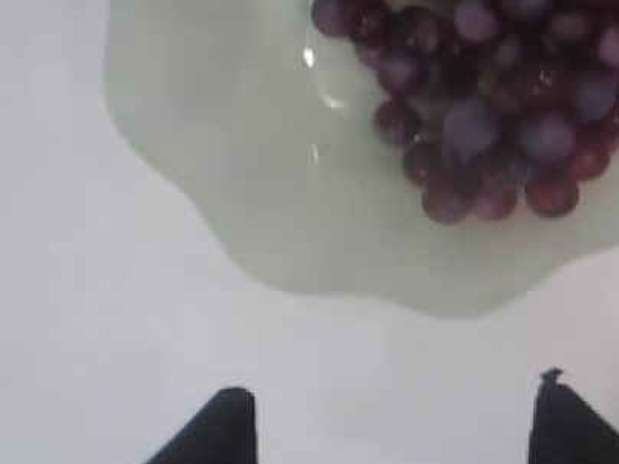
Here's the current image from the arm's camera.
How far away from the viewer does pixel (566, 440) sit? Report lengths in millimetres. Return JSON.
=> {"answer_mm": 96}
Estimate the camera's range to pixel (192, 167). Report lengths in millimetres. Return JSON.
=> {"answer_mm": 282}
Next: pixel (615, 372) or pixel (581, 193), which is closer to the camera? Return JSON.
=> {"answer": "pixel (581, 193)"}
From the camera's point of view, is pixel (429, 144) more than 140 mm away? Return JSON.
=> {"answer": true}
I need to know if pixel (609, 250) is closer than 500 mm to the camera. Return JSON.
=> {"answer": true}
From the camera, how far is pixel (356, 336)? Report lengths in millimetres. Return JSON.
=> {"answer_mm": 330}
